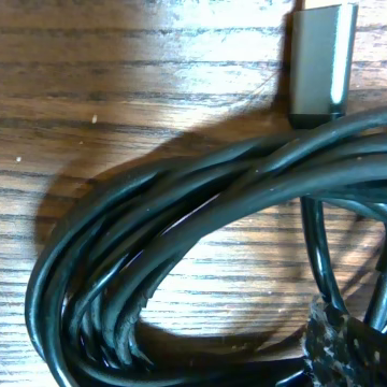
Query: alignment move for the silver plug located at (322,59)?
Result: Before approaching the silver plug located at (322,59), the arm must first move 37 millimetres right and 66 millimetres up.
